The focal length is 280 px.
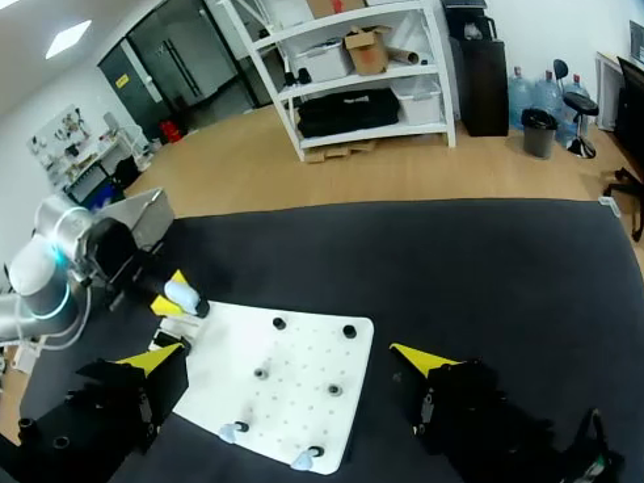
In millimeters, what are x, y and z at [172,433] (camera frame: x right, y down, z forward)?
(-171, 227, 233)

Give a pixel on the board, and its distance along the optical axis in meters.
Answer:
[287, 386], 0.248 meters

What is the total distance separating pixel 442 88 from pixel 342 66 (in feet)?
2.117

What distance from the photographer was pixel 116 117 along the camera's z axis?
3.464m

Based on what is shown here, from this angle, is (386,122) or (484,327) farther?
(386,122)

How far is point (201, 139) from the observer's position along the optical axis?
3.530 metres

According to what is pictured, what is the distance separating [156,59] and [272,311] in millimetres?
4581

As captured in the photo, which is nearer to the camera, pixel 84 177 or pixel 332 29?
pixel 332 29

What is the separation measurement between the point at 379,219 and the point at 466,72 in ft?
5.581

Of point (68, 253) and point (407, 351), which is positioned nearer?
point (407, 351)

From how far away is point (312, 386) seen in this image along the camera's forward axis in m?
0.242

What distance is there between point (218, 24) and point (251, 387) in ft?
12.974

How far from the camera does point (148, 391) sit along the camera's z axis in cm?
6.4

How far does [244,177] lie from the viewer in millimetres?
2214

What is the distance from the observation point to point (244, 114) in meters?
3.601

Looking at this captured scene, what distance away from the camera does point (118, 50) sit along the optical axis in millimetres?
2780

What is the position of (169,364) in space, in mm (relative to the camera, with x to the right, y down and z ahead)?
(-54, 44, 82)

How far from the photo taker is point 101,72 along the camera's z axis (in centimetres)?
301.5
